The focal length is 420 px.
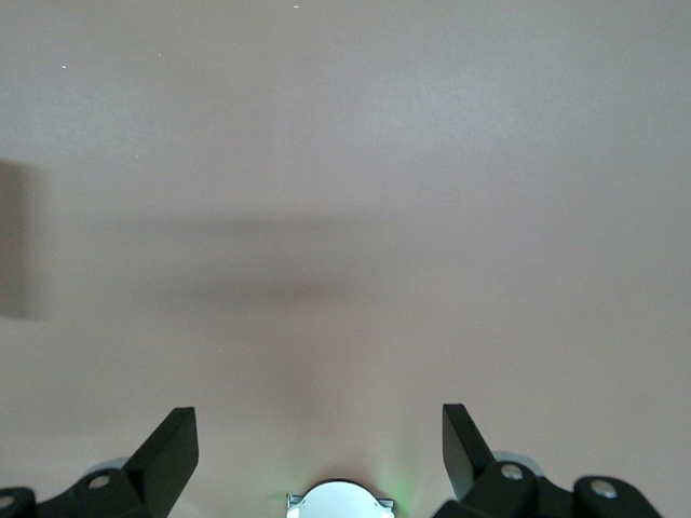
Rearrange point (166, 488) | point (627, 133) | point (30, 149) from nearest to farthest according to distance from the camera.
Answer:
point (166, 488) < point (627, 133) < point (30, 149)

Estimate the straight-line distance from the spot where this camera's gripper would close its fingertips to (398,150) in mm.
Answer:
481

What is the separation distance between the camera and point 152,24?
564mm

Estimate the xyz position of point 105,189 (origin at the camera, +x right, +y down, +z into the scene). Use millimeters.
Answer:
(-366, -108, 625)

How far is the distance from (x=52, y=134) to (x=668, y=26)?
854mm

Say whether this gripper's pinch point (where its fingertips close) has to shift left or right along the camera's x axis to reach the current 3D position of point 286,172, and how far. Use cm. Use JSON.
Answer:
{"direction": "left", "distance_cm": 7.8}

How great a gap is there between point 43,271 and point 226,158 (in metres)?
0.359

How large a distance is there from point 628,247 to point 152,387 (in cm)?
78.3

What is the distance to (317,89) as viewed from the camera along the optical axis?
0.572 meters

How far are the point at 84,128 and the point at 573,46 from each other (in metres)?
0.688

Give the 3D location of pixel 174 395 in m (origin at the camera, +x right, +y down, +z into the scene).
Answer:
(-0.296, 0.230, 0.707)

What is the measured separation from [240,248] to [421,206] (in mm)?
278

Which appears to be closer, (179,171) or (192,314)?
(179,171)

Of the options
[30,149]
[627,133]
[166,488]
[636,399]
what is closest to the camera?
[166,488]

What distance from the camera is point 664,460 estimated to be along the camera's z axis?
2.234ft

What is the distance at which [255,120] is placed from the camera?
58.7 cm

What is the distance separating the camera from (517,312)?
0.634 metres

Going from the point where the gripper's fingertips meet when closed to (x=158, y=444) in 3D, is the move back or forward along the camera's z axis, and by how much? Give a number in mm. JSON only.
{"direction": "back", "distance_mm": 41}

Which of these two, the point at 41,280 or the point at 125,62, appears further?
the point at 41,280

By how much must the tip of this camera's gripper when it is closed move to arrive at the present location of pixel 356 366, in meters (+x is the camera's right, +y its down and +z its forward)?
(0.025, 0.110, 0.509)

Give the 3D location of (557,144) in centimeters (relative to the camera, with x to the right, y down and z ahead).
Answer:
(28.8, -16.1, 57.1)

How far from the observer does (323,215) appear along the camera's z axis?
0.615 m

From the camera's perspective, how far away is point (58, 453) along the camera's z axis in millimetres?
752

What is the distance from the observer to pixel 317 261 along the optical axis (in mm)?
633

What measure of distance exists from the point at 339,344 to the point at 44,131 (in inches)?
21.40

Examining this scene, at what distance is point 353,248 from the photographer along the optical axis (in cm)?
62.5
